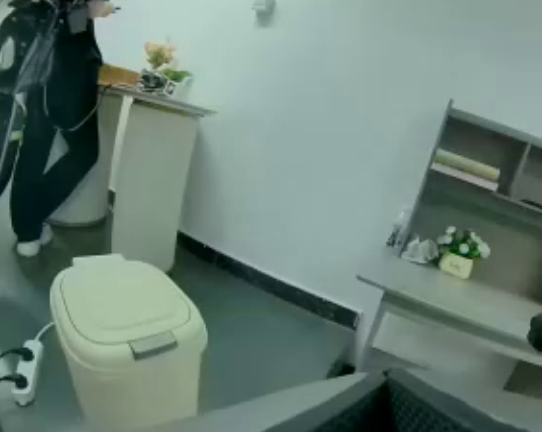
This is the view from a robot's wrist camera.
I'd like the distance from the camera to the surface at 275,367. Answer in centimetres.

100.2 centimetres

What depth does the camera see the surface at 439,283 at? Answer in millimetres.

809 millimetres

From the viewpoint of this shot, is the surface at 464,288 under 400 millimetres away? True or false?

False

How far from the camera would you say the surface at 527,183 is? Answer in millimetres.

798 millimetres

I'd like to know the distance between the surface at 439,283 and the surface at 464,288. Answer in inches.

4.1 inches

